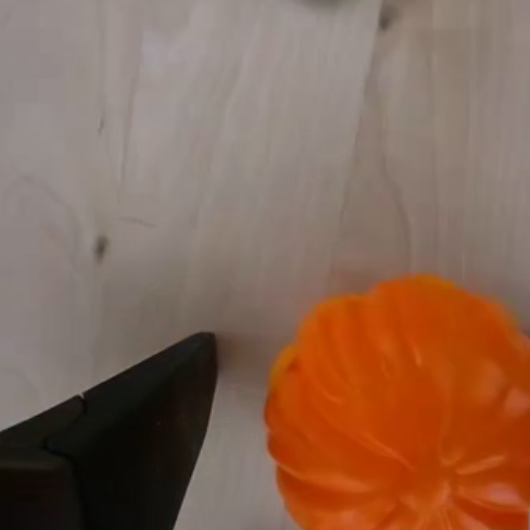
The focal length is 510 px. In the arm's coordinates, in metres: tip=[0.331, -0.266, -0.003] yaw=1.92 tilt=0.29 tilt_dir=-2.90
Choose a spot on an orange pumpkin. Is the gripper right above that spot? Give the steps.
Orange pumpkin: pixel (417, 431)
Where the gripper would land: (366, 354)
Gap right in the picture ≈ 0.004 m
Gap up in the picture ≈ -0.005 m
Picture right, in the arm's axes = (cos(yaw), sin(yaw)) = (cos(1.92), sin(1.92)) = (-0.342, 0.940)
Picture up, in the arm's axes = (-sin(yaw), cos(yaw)) = (-0.940, -0.342)
Move = gap right · picture right + gap up · picture up = 0.004 · (-0.342, 0.940) + (-0.005) · (-0.940, -0.342) = (0.003, 0.005) m
Goal = tip + move = (0.331, -0.266) + (0.003, 0.005) = (0.334, -0.261) m
Distance to move = √(0.003² + 0.005²) = 0.006 m
Lined up (within 0.02 m)? 0.006 < 0.02, so yes
